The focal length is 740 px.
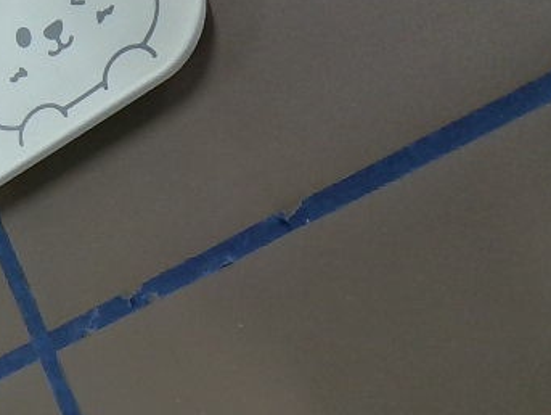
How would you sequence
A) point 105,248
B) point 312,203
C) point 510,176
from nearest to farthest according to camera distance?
point 510,176 < point 312,203 < point 105,248

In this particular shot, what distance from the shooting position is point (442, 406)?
0.932 ft

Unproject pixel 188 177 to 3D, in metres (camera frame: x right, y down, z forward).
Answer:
(-0.037, -0.013, 0.319)

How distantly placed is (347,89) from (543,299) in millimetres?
108

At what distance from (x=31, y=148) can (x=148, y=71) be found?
0.07 m

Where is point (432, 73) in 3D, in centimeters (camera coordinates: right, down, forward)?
(5.9, -5.0, 29.3)

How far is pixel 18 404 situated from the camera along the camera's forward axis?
1.107 feet

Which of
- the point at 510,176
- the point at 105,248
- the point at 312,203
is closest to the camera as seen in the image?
the point at 510,176

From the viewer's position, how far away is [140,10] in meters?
0.33

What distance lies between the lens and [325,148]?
30.3cm

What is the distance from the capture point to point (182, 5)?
31.8cm

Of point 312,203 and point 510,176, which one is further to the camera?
point 312,203

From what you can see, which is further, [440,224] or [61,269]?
[61,269]

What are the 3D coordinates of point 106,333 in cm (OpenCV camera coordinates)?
(-7.6, 5.7, 32.6)

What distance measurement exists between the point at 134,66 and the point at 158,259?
3.34 inches

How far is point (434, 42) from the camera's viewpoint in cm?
29.4

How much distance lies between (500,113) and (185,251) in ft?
0.45

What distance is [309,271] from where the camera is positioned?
0.30m

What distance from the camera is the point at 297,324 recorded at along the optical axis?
30.2cm

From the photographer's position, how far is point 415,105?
294 mm

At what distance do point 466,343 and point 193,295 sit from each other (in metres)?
0.11

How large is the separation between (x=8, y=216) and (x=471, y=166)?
8.18 inches

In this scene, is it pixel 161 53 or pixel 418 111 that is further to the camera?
pixel 161 53
